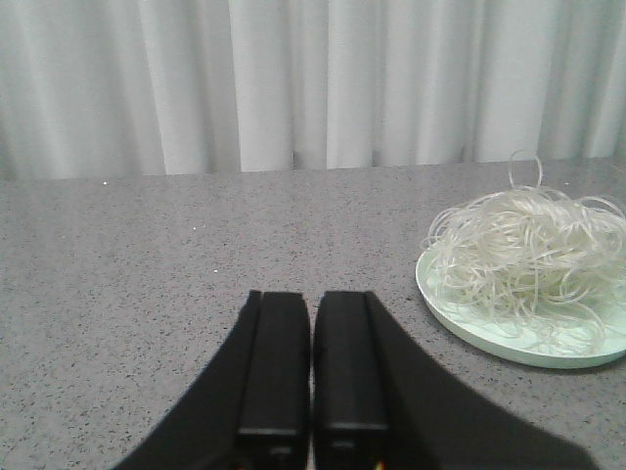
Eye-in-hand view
Where along the depth axis is the plate at (x=460, y=319), counting from the camera? -> Relative to the camera, the plate at (x=460, y=319) sits at a depth of 392 mm.
Where along the depth axis is the spot at pixel (x=555, y=145), counting from the camera? -> Relative to the camera, the spot at pixel (x=555, y=145) sits at a depth of 758 mm.
Where along the depth axis is the spot at pixel (x=265, y=141), counting from the camera? -> Relative to the camera, the spot at pixel (x=265, y=141) sits at a depth of 718 mm.
Where along the depth axis is the spot at pixel (x=451, y=319), counting from the camera? -> Relative to the camera, the spot at pixel (x=451, y=319) sits at a depth of 366 mm.
Where along the depth axis is the spot at pixel (x=562, y=105), counting from the camera? -> Relative to the camera, the spot at pixel (x=562, y=105) sits at a depth of 732 mm.
Where along the depth axis is the spot at pixel (x=488, y=109), counting from the camera? -> Relative to the camera, the spot at pixel (x=488, y=109) sits at a depth of 726 mm.
How far is the plate at (x=460, y=319) from the spot at pixel (x=265, y=141)? -> The distance from the plate at (x=460, y=319) to the spot at pixel (x=265, y=141) is 425 mm.
